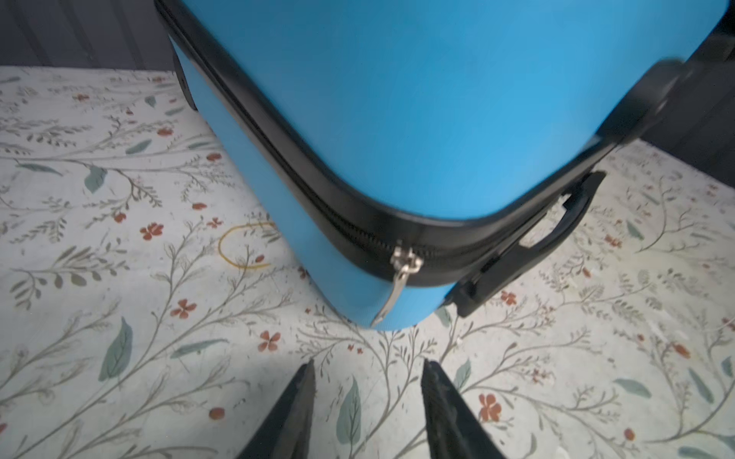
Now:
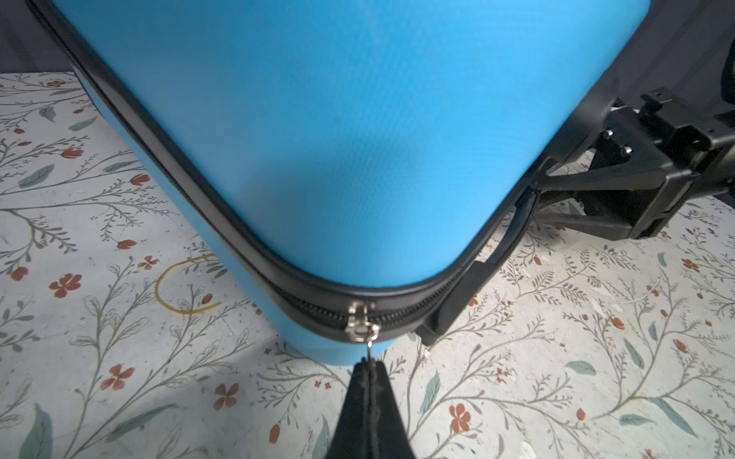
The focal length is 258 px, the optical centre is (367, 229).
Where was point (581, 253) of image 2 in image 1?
[639, 272]
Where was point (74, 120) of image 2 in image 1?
[169, 107]
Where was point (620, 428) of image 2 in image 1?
[678, 458]
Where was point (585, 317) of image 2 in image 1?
[640, 337]
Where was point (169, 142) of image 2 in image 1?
[261, 95]
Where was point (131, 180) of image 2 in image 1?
[207, 157]
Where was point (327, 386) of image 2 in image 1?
[359, 351]
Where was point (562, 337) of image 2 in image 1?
[611, 353]
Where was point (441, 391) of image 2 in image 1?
[472, 378]
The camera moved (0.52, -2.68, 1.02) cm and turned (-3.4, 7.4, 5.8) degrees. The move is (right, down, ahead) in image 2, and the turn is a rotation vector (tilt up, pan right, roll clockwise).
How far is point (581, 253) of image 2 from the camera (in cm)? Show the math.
In image 1: (639, 272)
Lens distortion: small
Corrected for the turn = (639, 272) rotated by (3.4, -7.4, -5.8) degrees = (578, 230)
Disparity in y = 230 - 253 = -23 px
Pixels from centre = 230 - 229 = 1 px
Depth = (focal length × move down - pixels from centre × move ahead) / disparity = (258 × (-2.68) - 1 × 1.02) / (-23) = (-691.44 - 1.02) / (-23) = -692.46 / (-23) = 30.1 cm
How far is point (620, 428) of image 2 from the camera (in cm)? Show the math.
In image 1: (678, 458)
Lens distortion: small, but non-square pixels can throw off triangulation
Depth by eye ≈ 18.2 cm
